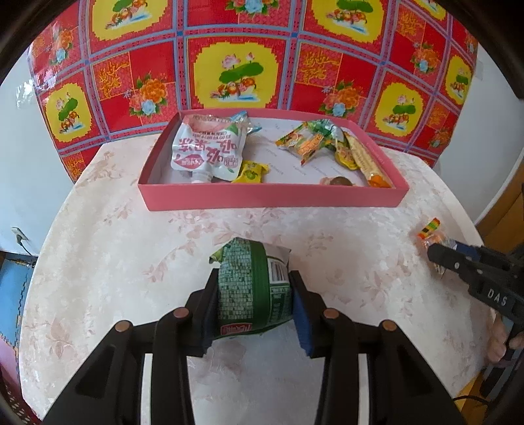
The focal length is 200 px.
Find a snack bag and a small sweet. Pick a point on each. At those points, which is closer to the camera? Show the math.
Snack bag: at (252, 288), depth ≈ 9.6 cm
Small sweet: at (251, 172), depth ≈ 17.9 cm
Comparison: 9.6 < 17.9
Closer to the camera: snack bag
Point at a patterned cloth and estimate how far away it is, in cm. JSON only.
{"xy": [236, 65], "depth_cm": 20.6}
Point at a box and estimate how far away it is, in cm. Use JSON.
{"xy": [272, 198], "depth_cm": 17.0}
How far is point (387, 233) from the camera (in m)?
0.174
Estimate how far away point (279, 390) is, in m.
0.091
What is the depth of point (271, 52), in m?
0.193
